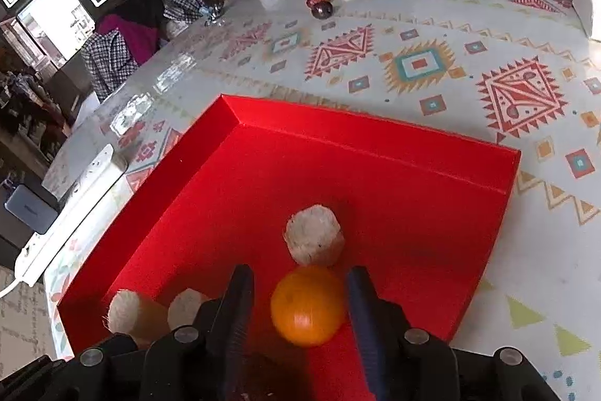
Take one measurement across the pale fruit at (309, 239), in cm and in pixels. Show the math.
Physical size ≈ 3.0 cm
Endpoints: (287, 248), (341, 228)
Size in pixels = √((341 − 287)² + (248 − 228)²) = 58 px
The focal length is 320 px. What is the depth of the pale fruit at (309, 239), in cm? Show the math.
Distance = focal length × physical size ÷ size in pixels = 320 × 3.0 ÷ 58 = 16.6 cm
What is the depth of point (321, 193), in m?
0.203
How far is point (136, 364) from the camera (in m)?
0.068
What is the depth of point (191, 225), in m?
0.235
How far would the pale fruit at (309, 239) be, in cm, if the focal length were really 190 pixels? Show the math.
Distance = focal length × physical size ÷ size in pixels = 190 × 3.0 ÷ 58 = 9.8 cm
